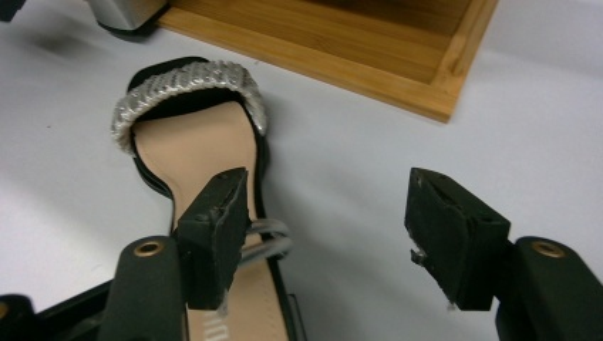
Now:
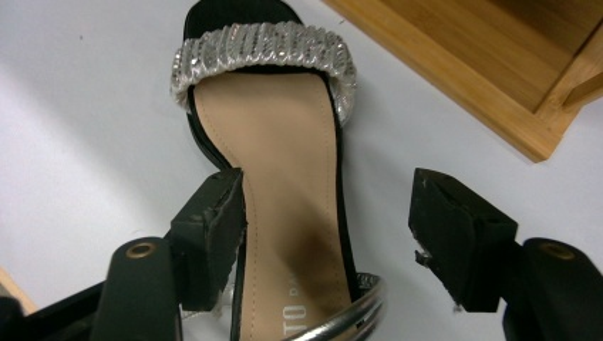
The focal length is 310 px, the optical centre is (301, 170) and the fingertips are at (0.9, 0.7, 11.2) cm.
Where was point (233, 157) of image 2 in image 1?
[173, 180]
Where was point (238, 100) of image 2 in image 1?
[172, 135]
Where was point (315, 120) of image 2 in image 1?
[237, 134]
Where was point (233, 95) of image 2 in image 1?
[168, 133]
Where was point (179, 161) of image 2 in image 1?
[132, 200]
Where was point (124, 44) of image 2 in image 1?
[83, 123]
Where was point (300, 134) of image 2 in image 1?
[226, 148]
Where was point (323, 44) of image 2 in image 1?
[219, 69]
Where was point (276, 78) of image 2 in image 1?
[202, 113]
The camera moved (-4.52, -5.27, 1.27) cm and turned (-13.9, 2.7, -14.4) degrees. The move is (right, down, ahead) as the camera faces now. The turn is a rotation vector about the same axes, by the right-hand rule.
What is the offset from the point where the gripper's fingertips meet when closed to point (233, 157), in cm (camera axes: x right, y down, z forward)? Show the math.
Match in image 1: (173, 180)
Lens distortion: small
Without the rotation = (173, 180) rotated by (13.9, -2.7, 14.4) degrees = (162, 68)
Shift in y = 68 - 157 = -89 px
Pixels from centre = 68 - 170 = -102 px
Depth = (focal length · move down - pixels from centre · move ahead) / shift = (310 · (-5.27) - (-102) · 1.27) / (-89) = (-1633.7 - (-129.54)) / (-89) = -1504.16 / (-89) = 16.9 cm
Right of the camera = (x - centre x) · depth / focal length = (233 - 301) · 16.9 / 310 = -3.7 cm
Down from the camera = (y - centre y) · depth / focal length = (157 - 170) · 16.9 / 310 = -0.7 cm
Offset = (right, down, depth) - fingertips = (-3.7, -0.7, 16.9) - (0.9, 0.7, 11.2) = (-4.6, -1.4, 5.7) cm
Between the fingers? no
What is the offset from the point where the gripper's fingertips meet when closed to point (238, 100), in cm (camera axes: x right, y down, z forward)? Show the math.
Match in image 1: (172, 135)
Lens distortion: small
Without the rotation = (172, 135) rotated by (13.9, -2.7, 14.4) degrees = (168, 17)
Shift in y = 17 - 100 = -83 px
Pixels from centre = 17 - 170 = -153 px
Depth = (focal length · move down - pixels from centre · move ahead) / shift = (310 · (-5.27) - (-153) · 1.27) / (-83) = (-1633.7 - (-194.31)) / (-83) = -1439.39 / (-83) = 17.3 cm
Right of the camera = (x - centre x) · depth / focal length = (238 - 301) · 17.3 / 310 = -3.5 cm
Down from the camera = (y - centre y) · depth / focal length = (100 - 170) · 17.3 / 310 = -3.9 cm
Offset = (right, down, depth) - fingertips = (-3.5, -3.9, 17.3) - (0.9, 0.7, 11.2) = (-4.4, -4.6, 6.1) cm
Between the fingers? no
